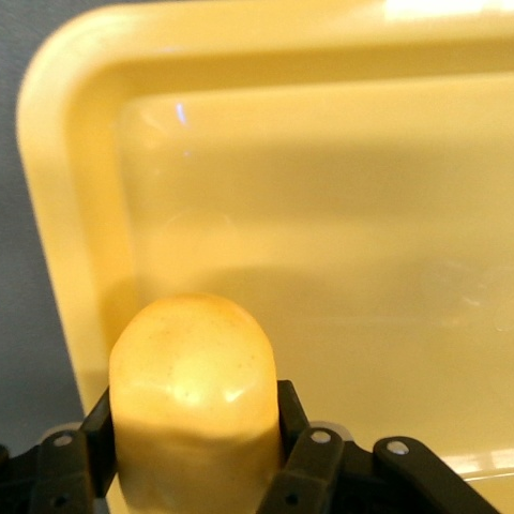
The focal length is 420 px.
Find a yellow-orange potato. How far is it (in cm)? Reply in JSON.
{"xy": [192, 375], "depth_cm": 12.1}
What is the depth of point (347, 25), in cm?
12.5
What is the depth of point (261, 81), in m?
0.147
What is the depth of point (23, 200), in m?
0.161
